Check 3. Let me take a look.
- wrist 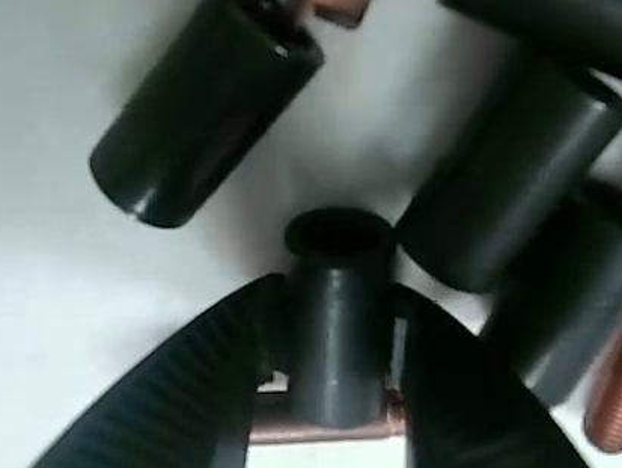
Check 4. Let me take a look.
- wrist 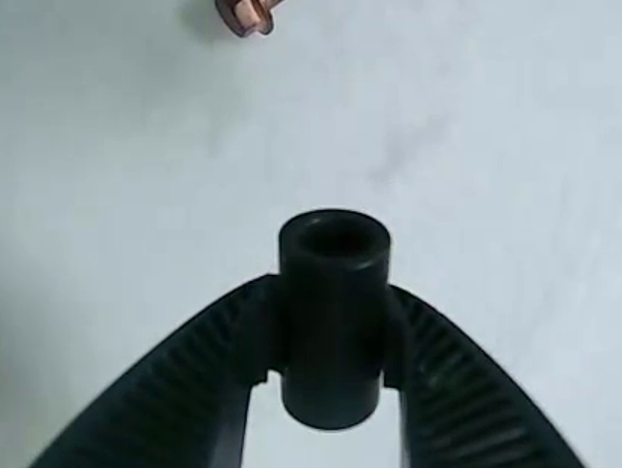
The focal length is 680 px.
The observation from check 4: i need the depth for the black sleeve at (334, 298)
12.3 cm

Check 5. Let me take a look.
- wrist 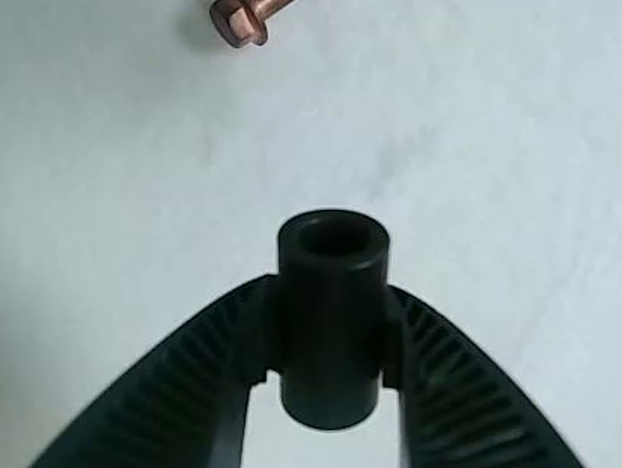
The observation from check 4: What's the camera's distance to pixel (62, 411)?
20.5 cm

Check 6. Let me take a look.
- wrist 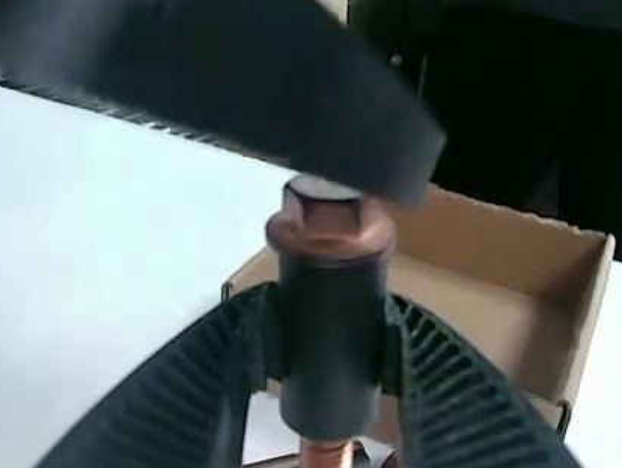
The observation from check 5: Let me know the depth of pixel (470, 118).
22.4 cm

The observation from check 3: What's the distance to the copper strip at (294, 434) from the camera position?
12.8 cm

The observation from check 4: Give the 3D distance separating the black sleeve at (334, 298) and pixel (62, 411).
11.9 cm

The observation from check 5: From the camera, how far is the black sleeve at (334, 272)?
12.0 cm

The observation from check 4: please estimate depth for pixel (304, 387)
13.5 cm

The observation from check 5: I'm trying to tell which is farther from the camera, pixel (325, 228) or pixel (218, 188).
pixel (218, 188)

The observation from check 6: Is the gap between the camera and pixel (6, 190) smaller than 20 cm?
no

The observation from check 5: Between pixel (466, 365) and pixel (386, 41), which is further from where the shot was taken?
pixel (386, 41)

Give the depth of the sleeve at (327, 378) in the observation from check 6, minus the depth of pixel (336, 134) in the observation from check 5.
-8.8 cm

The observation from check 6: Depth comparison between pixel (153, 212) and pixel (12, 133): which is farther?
pixel (12, 133)

